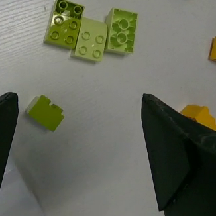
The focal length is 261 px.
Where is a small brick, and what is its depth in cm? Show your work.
Pixel: (43, 111)
Edge pixels: (37, 122), (52, 103)
Apparent size = sqrt((52 - 37)^2 + (122 - 103)^2) = 24 px
Actual size: about 2.4 cm
Depth = focal length * actual size / apparent size = 261 * 2.4 / 24 = 26.1 cm
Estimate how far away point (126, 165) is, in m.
0.316
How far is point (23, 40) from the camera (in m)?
0.280
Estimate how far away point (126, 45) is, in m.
0.304
